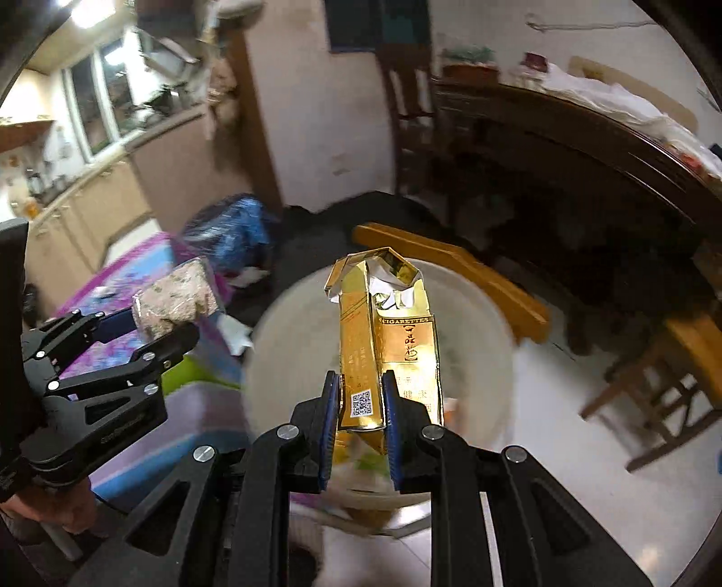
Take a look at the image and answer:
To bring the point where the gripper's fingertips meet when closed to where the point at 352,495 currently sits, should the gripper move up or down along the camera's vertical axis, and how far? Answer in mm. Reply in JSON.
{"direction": "down", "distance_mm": 94}

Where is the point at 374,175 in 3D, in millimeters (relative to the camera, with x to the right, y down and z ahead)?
(74, -718, 1379)

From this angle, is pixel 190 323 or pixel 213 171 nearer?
pixel 190 323

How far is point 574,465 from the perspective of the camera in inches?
21.00

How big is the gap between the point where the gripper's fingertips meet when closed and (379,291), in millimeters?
53

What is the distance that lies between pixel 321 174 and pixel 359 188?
254 mm

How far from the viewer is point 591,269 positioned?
2.509 feet

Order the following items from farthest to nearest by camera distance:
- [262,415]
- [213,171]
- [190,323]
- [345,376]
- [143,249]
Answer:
[213,171]
[143,249]
[262,415]
[190,323]
[345,376]

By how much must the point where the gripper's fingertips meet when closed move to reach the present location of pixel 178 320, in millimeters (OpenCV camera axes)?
(-117, -29, 20)

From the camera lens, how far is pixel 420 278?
6.27 inches

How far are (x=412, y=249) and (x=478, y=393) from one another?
19.3 centimetres

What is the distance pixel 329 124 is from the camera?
41.36 inches

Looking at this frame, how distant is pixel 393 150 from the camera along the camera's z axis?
1345 millimetres

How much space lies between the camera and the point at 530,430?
649mm

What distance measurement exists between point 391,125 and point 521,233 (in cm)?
86.7

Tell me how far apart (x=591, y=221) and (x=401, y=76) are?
1124 millimetres

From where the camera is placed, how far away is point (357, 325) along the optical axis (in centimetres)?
13.0

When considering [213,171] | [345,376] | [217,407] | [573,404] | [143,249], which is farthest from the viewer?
[213,171]

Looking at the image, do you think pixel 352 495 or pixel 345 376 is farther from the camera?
pixel 352 495

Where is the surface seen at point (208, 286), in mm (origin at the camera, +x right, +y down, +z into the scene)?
(-102, -15, 165)

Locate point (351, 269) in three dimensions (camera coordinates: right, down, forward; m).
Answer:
(-0.005, -0.022, 0.155)

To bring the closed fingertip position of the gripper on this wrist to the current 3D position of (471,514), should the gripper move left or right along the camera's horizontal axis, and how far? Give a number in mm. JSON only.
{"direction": "right", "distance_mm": 24}

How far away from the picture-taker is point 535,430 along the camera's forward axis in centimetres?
64.6

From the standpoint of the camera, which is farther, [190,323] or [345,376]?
[190,323]

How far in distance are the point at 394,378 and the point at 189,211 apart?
1.43 metres

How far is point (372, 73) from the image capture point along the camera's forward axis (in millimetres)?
981

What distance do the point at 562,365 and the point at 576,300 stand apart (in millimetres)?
231
